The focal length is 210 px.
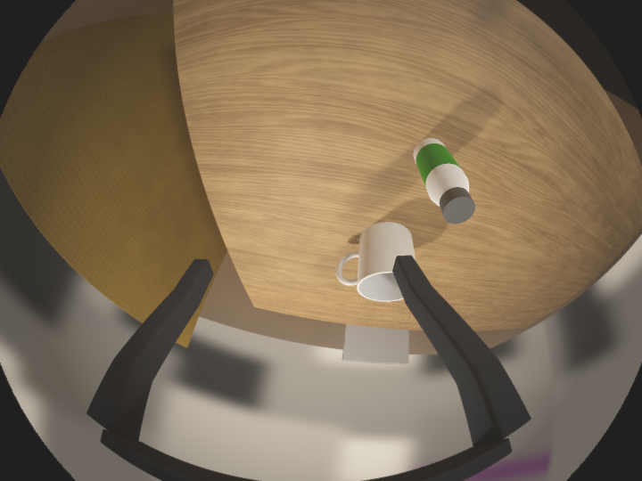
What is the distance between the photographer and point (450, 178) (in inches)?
6.01

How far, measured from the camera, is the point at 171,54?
0.859 feet

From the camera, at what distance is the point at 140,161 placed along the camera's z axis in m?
0.310

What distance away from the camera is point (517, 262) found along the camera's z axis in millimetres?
324

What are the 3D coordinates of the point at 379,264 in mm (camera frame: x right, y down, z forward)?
(75, 31, 265)

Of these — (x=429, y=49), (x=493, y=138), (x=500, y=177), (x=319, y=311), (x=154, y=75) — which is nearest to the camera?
(x=429, y=49)

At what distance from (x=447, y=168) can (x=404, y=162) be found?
82 millimetres

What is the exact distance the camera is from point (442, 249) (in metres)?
0.335

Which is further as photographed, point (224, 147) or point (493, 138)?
point (224, 147)

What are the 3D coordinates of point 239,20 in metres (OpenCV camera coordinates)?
(-0.083, -0.223, 0.121)

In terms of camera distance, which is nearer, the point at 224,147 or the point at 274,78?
the point at 274,78

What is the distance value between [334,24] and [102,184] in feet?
1.399

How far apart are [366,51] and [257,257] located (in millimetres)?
407

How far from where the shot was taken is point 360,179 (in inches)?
10.30

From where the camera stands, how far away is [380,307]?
541mm

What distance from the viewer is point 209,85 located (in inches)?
7.11

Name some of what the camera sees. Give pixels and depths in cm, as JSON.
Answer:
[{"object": "bottle", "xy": [444, 180], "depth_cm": 15.6}, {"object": "mug", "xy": [378, 260], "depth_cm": 27.0}]

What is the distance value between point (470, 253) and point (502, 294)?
0.273 meters
